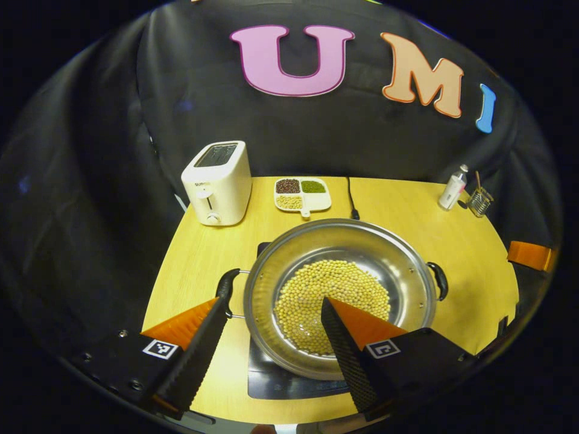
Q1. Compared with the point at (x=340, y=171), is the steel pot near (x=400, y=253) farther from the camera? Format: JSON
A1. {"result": false}

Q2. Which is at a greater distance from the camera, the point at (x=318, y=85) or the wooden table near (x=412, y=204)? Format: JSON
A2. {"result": "wooden table near (x=412, y=204)"}

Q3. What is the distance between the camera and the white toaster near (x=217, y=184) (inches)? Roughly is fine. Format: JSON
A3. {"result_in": 14}

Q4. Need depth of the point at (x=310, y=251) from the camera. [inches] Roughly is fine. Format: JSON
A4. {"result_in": 12}

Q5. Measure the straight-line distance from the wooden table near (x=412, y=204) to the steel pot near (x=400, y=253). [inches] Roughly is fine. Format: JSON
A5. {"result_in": 14}

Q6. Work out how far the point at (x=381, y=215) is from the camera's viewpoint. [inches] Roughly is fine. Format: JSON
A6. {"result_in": 20}

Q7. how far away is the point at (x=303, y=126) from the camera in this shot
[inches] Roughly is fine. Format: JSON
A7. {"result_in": 19}

